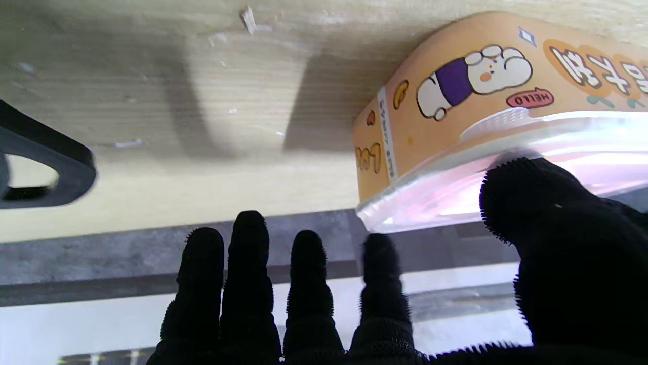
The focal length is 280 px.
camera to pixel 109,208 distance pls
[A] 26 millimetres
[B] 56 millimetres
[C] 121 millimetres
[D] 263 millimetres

D

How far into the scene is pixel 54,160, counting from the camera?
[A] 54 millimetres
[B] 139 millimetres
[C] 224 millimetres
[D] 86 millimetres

D

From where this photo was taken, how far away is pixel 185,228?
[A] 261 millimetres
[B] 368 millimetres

B

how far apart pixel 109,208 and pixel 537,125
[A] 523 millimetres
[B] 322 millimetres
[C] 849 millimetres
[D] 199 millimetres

B

